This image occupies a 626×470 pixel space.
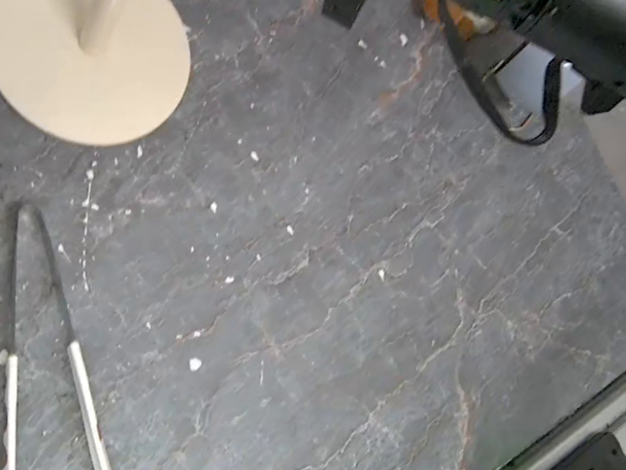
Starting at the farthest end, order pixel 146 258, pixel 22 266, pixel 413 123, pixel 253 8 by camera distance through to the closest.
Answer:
pixel 413 123, pixel 253 8, pixel 146 258, pixel 22 266

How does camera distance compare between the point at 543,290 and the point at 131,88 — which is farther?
the point at 543,290

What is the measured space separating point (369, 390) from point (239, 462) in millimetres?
105

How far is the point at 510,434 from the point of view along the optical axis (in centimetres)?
52.1

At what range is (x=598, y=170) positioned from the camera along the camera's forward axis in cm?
65.4

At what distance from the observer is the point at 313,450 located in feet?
1.449

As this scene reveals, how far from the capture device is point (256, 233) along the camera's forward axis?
0.459m

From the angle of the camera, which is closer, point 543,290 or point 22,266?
point 22,266

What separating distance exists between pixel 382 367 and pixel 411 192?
135mm

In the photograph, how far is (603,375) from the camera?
0.583 meters

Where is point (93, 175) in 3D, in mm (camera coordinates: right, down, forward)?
(-143, -38, 412)

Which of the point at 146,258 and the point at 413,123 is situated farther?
the point at 413,123

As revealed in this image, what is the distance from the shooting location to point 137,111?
1.426 feet

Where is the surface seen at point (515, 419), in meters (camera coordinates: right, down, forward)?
(0.152, 0.126, 0.527)

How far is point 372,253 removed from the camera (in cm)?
50.2

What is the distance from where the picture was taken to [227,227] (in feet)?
1.474

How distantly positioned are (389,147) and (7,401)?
0.328m

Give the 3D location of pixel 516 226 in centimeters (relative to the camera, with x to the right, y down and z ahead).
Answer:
(17.5, -1.1, 58.2)

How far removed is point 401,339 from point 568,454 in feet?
0.529

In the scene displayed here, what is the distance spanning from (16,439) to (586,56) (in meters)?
0.330

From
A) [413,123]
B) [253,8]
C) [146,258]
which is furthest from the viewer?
[413,123]

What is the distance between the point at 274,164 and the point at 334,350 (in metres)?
0.130

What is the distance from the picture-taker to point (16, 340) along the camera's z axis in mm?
369
